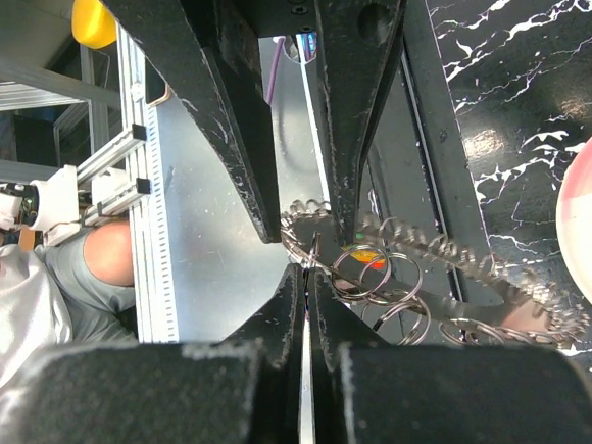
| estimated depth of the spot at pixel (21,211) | 85.6 cm |
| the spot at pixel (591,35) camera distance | 31.9 cm |
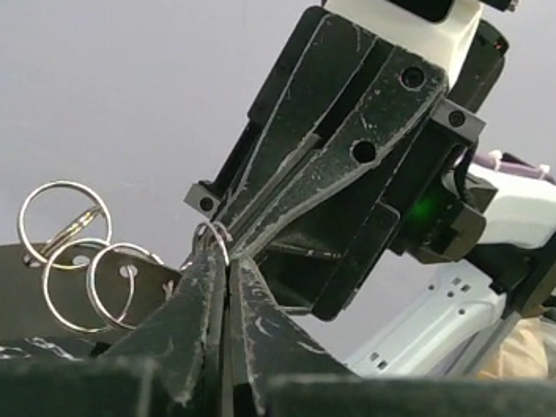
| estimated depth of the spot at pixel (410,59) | 20.9 cm |
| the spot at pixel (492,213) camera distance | 43.9 cm |
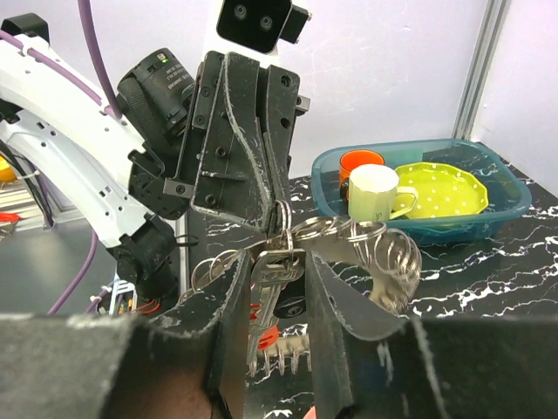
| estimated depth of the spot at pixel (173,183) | 21.5 cm |
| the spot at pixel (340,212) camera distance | 67.6 cm |
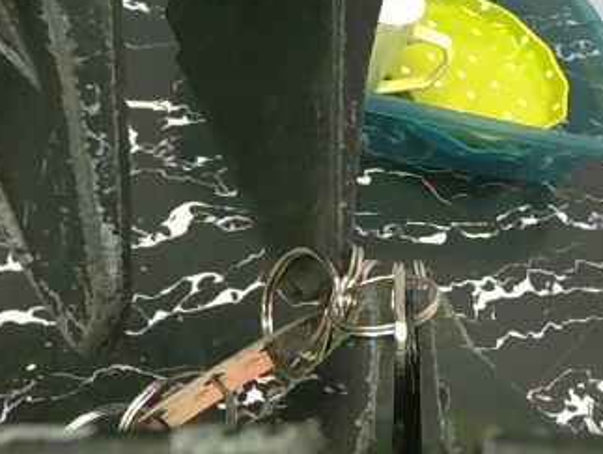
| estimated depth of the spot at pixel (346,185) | 13.0 cm |
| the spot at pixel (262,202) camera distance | 14.6 cm |
